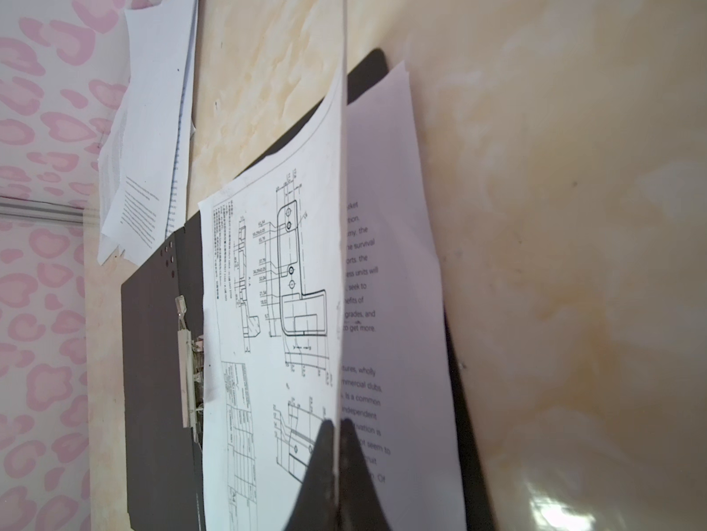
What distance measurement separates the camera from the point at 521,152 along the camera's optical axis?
10.8 cm

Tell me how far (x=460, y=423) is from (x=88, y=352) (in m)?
0.768

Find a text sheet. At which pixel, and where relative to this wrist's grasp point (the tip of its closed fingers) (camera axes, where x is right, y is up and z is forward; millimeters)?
(395, 276), offset (26, 46, 42)

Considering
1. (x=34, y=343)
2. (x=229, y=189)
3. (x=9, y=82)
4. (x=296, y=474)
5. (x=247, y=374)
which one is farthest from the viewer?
(x=34, y=343)

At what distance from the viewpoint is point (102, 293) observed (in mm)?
519

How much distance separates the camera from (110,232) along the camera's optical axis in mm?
470

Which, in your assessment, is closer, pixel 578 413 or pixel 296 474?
pixel 578 413

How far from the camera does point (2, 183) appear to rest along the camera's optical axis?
576mm

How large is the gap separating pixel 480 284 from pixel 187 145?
297 millimetres

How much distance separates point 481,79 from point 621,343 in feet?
0.314

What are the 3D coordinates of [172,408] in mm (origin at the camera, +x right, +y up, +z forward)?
(-187, -137, 292)

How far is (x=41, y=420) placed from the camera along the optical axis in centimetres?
57.7

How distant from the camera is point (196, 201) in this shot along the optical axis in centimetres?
27.6

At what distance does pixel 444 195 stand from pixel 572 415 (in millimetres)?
82

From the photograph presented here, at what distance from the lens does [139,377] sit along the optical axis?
0.359m

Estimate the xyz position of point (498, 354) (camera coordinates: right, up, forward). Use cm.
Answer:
(5.2, -3.0, 11.1)

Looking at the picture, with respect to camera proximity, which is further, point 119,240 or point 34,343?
point 34,343

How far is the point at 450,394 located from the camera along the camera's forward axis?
4.71 inches
